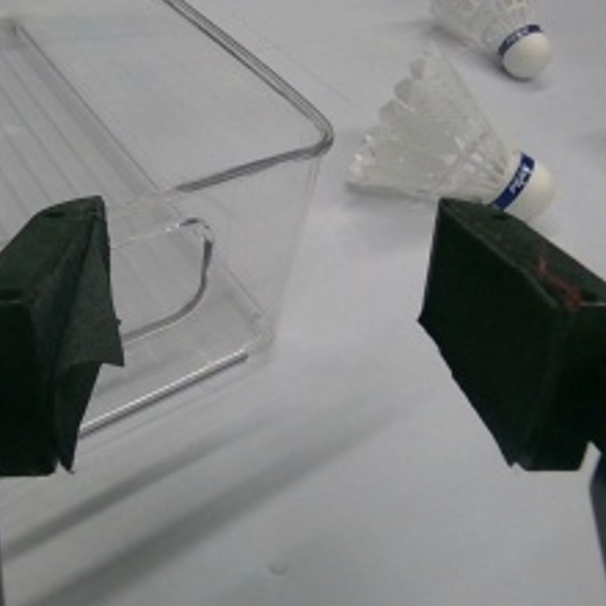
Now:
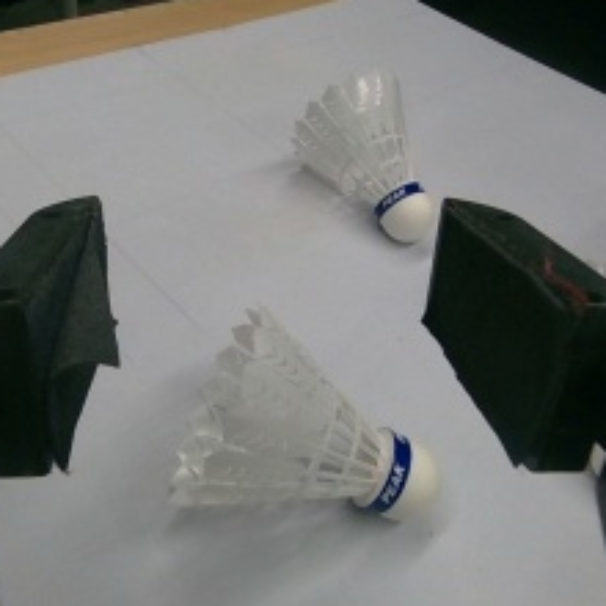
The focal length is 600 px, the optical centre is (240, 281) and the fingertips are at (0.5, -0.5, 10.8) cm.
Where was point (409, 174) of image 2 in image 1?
[531, 17]
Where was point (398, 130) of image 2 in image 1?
out of view
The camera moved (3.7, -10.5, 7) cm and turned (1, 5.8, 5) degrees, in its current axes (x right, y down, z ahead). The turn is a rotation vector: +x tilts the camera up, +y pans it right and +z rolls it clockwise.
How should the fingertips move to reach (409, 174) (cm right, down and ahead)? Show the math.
Match in image 1: (531, 17)
Lens distortion: small
With the camera's turn undone = (531, 17) rotated by (-1, -5.8, -5) degrees = (435, 19)
Disparity in y = 19 - 174 = -155 px
Pixels from centre = 19 - 281 = -262 px
Depth = (focal length · move down - pixels from centre · move ahead) / disparity = (600 · (-10.5) - (-262) · 7) / (-155) = (-6300 - (-1834)) / (-155) = -4466 / (-155) = 28.8 cm
Right of the camera = (x - centre x) · depth / focal length = (409 - 240) · 28.8 / 600 = 8.1 cm
Down from the camera = (y - centre y) · depth / focal length = (174 - 281) · 28.8 / 600 = -5.1 cm
From the fingertips = (right, down, depth) - fingertips = (8.1, -5.1, 28.8) - (0.5, -0.5, 10.8) = (7.6, -4.6, 18.0) cm
If I closed now, would that point be between the fingertips? no
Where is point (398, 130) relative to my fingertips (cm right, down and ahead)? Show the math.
Match in image 1: out of view, so can't triangulate
Depth by eye ≈ 29.0 cm
Right of the camera = (x - centre x) · depth / focal length = (398 - 240) · 29.0 / 600 = 7.6 cm
Down from the camera = (y - centre y) · depth / focal length = (130 - 281) · 29.0 / 600 = -7.3 cm
From the fingertips = (right, down, depth) - fingertips = (7.6, -7.3, 29.0) - (0.5, -0.5, 10.8) = (7.1, -6.8, 18.2) cm
If I closed now, would that point be between the fingertips? no
